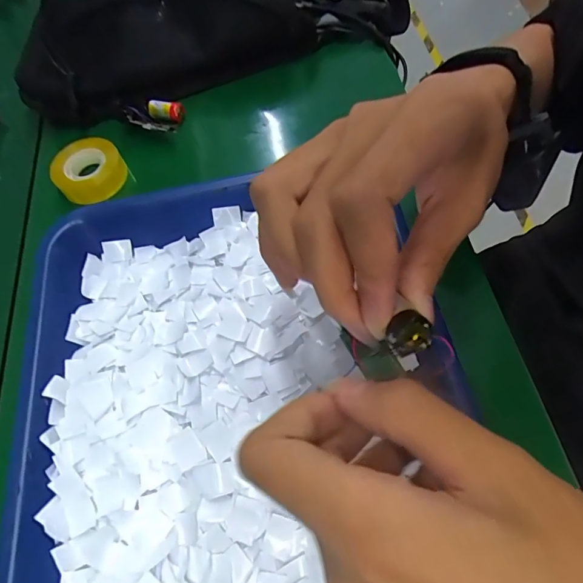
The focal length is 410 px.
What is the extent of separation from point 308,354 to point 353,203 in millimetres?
134

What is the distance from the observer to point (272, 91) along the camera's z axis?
43.6 cm

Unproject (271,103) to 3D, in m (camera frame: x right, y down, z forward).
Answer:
(-0.022, -0.204, 0.449)

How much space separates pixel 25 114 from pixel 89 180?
0.112m

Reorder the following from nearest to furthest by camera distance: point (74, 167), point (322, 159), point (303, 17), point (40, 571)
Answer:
point (322, 159), point (40, 571), point (74, 167), point (303, 17)

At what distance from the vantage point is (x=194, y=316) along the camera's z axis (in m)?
0.260

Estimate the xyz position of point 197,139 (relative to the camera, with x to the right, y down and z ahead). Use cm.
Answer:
(-10.3, -16.7, 45.3)

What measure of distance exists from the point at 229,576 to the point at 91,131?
0.390 m

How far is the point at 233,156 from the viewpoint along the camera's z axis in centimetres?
49.7

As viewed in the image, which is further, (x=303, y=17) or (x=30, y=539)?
(x=303, y=17)

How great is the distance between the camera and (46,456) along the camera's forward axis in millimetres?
229

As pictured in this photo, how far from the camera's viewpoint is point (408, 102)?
14.4cm

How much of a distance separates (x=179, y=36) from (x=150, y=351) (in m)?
0.320

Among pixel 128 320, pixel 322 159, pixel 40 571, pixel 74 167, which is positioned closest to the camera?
pixel 322 159

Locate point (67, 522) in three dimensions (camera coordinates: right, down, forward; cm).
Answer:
(-11.9, 12.3, 22.0)

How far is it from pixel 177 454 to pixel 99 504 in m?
0.050

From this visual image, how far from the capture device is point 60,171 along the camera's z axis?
339 millimetres

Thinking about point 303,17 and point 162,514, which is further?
point 303,17

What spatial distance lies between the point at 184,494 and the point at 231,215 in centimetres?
18.8

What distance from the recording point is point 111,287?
0.965ft

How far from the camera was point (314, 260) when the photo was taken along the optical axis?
0.149m

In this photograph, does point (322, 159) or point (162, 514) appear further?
point (162, 514)

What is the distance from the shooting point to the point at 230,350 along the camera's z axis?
0.244 meters
